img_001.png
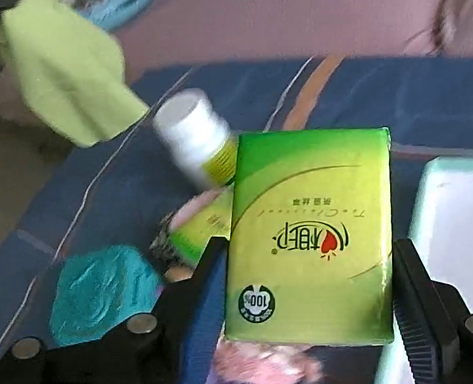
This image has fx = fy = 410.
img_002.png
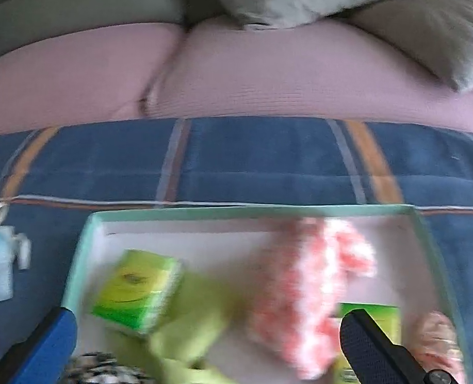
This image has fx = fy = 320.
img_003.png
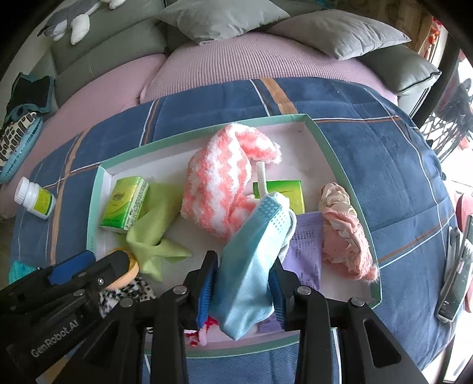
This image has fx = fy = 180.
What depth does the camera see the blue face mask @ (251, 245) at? 9.2 centimetres.
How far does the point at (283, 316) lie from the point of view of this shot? 6.6 centimetres.
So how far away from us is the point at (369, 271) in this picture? 11.7 centimetres.
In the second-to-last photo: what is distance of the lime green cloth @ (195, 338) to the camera 18.2 centimetres.
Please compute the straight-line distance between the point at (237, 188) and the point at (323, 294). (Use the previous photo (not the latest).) 15.3 centimetres.
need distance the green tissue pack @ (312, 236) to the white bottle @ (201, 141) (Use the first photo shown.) 26.0 centimetres.
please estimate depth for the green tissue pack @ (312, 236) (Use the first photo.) 10.8 centimetres.
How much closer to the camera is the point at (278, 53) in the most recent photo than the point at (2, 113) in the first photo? 98.9 centimetres.
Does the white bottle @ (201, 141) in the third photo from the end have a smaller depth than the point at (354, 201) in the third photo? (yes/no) No.
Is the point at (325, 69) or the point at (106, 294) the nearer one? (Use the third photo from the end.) The point at (106, 294).
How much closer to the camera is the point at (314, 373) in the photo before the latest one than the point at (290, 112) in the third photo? 7.4 centimetres.
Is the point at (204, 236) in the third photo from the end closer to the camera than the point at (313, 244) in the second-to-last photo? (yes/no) No.
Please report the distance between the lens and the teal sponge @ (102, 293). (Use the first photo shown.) 26.5 centimetres.
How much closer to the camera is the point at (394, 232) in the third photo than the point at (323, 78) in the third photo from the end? 29.0 centimetres.
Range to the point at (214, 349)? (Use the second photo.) 20.2 centimetres.
